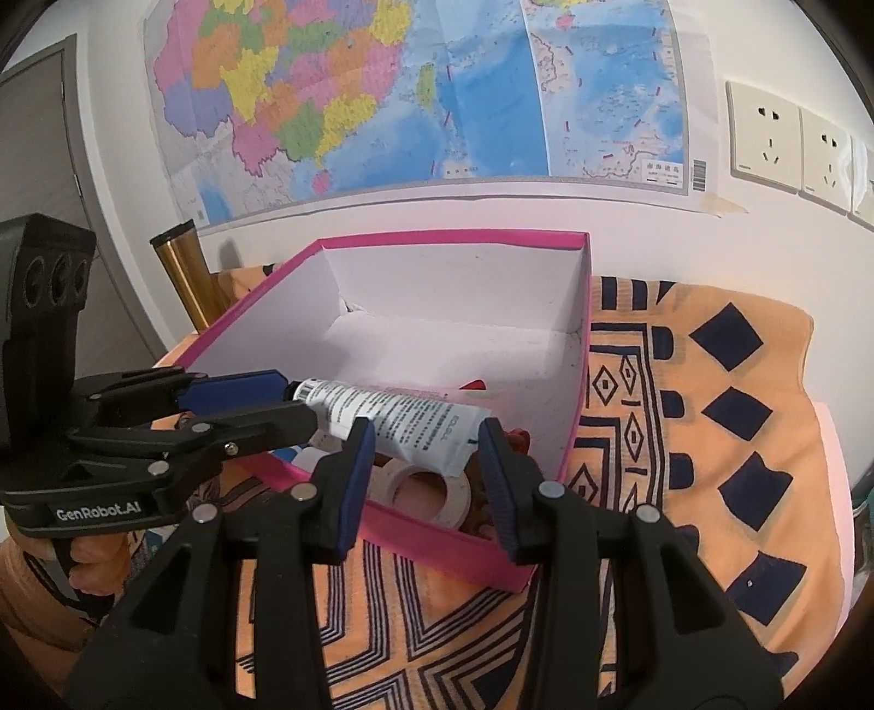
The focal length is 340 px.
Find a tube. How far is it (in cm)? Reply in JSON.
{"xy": [426, 432], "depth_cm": 12.2}
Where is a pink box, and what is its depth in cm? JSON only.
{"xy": [444, 309], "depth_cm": 35.4}
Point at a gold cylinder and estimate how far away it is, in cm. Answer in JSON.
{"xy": [177, 247], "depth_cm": 40.9}
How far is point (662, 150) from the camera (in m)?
0.19
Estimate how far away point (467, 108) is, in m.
0.25
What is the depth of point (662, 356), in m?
0.26
